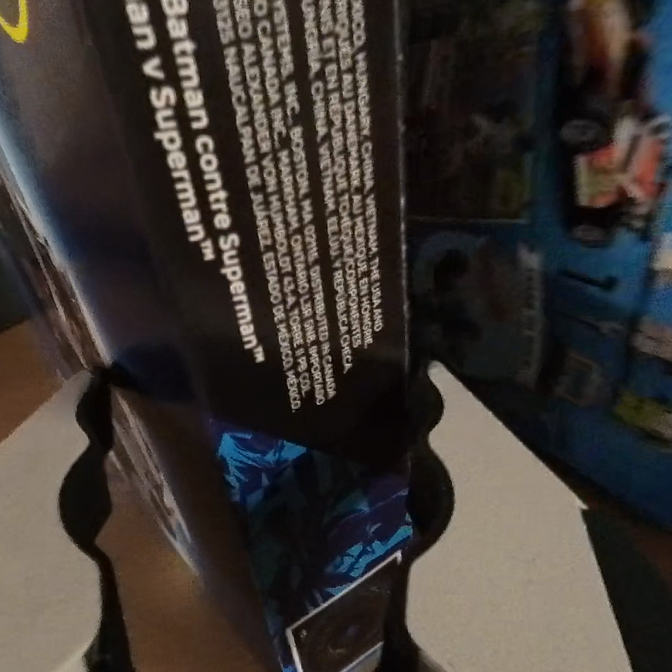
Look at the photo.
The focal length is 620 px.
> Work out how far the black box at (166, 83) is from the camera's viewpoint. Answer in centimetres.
Around 7.6 centimetres.
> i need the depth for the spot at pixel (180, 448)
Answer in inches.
4.5 inches or so.
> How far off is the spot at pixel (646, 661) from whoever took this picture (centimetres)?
I'd say 6.9 centimetres.
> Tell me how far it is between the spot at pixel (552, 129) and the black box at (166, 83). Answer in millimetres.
I'd say 144 millimetres.
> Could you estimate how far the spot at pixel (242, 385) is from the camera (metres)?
Depth: 0.100 metres.
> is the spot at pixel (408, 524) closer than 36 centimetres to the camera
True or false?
true
